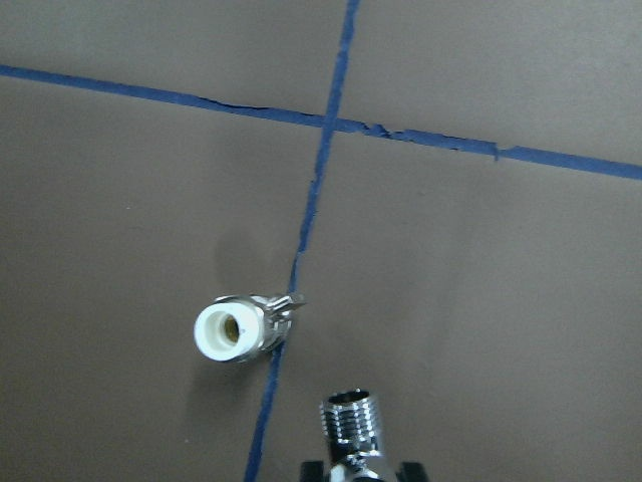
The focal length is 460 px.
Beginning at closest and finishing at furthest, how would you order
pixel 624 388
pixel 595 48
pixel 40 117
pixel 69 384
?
pixel 624 388 → pixel 595 48 → pixel 69 384 → pixel 40 117

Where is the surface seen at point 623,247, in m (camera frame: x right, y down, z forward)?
(0.207, 0.006, 0.317)

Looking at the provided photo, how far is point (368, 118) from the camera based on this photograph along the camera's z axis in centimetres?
36.0

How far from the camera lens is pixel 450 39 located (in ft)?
1.153

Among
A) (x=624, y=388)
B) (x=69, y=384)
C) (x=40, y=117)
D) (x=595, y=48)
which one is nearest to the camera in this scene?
(x=624, y=388)

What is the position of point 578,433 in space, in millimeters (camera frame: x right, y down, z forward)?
(174, 131, 313)

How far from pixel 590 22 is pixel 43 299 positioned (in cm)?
48.8

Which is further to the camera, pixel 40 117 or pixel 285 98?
pixel 40 117

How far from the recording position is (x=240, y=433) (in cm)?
35.9

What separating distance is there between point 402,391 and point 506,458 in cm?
8.2

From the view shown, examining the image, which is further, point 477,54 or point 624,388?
point 477,54

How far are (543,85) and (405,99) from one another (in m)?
0.098

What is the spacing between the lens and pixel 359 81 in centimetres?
36.3

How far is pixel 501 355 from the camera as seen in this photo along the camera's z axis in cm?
32.7

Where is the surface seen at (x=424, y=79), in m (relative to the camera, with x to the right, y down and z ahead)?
(0.078, -0.121, 0.353)

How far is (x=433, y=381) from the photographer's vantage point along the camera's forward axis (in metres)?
0.335

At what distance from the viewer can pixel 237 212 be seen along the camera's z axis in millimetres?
375

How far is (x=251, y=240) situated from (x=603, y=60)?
29.0 cm

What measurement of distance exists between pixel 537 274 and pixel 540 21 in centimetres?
18.5

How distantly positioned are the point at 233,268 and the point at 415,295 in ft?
0.474

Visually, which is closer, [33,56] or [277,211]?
[277,211]

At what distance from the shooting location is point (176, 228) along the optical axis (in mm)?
384

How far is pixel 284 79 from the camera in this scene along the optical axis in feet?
1.233
